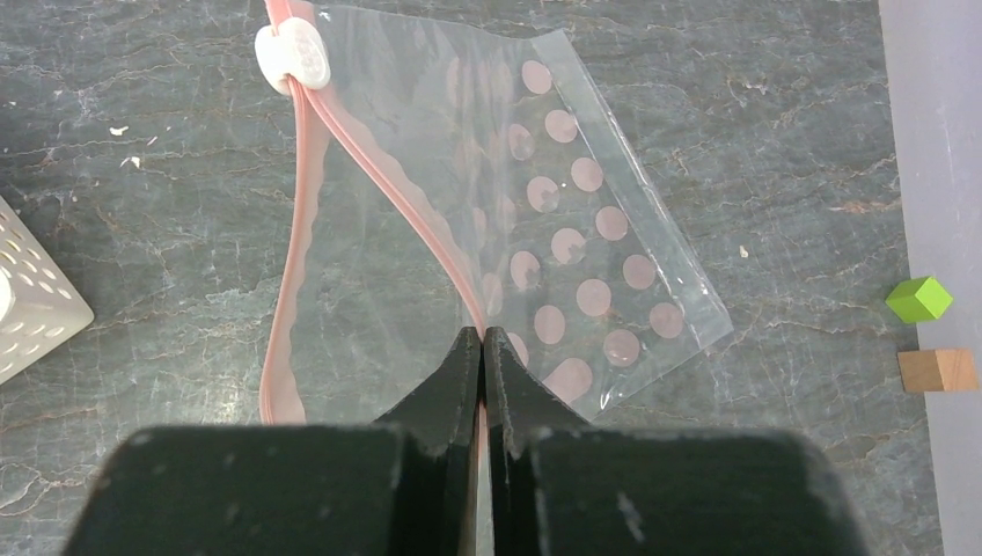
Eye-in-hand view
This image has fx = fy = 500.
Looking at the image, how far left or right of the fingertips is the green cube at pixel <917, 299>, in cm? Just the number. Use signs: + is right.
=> +32.1
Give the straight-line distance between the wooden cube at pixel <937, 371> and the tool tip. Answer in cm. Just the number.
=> 38.4
